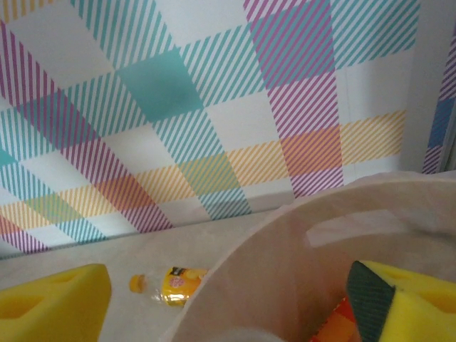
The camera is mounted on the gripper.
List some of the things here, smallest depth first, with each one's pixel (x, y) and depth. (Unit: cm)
1. beige plastic bin: [289, 272], 20.6 cm
2. yellow plastic bottle: [174, 288], 43.7 cm

